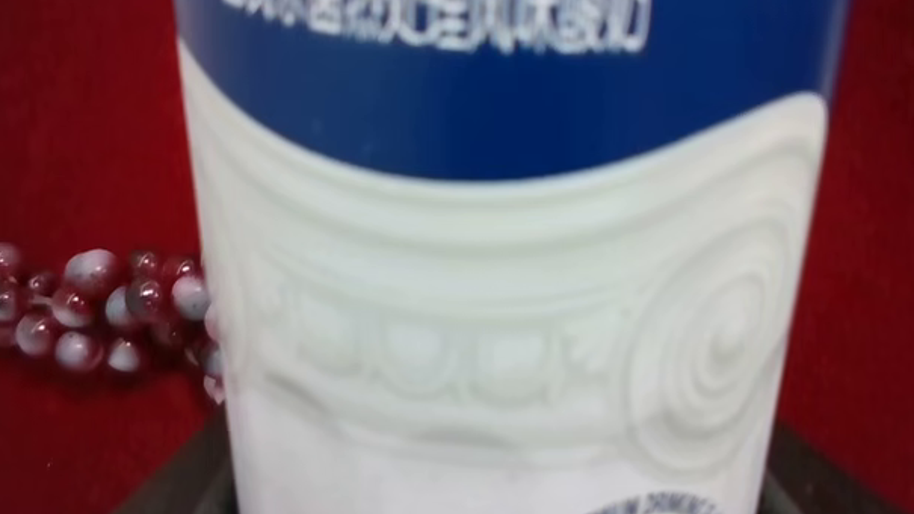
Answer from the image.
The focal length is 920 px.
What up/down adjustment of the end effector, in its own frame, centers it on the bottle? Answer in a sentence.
In the gripper frame, the vertical correction needed to align with the bottle is 4.2 cm up.
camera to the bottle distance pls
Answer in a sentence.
The image puts the bottle at a depth of 6.5 cm.
